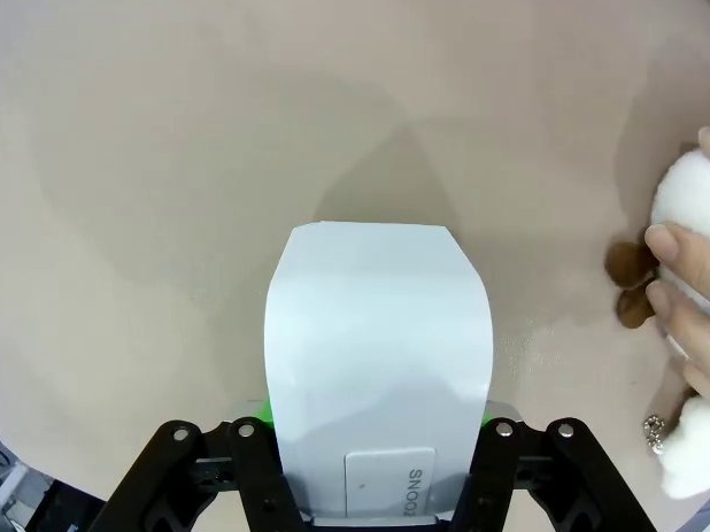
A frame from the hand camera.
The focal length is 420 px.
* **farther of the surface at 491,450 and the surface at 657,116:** The surface at 657,116
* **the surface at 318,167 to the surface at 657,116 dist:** 13.4 cm
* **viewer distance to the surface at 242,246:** 15.2 cm
